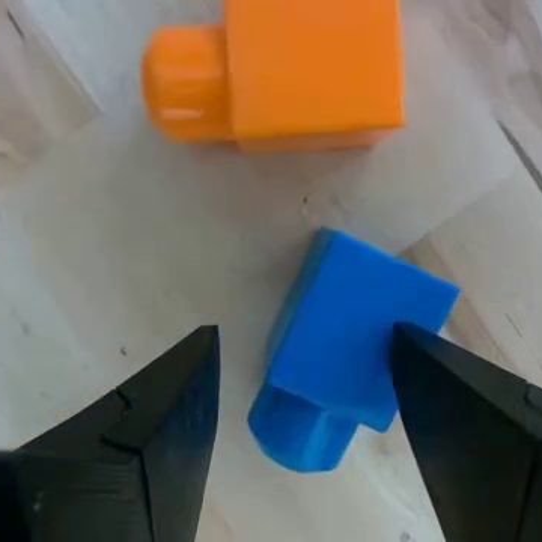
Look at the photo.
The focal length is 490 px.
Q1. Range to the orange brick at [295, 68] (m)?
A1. The camera's distance to the orange brick at [295, 68] comes out to 0.10 m.

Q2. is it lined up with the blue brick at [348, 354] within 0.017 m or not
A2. yes

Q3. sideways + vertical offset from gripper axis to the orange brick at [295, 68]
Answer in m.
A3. The in-plane displacement from the gripper axis to the orange brick at [295, 68] amounts to 0.01 m left and 0.06 m up.

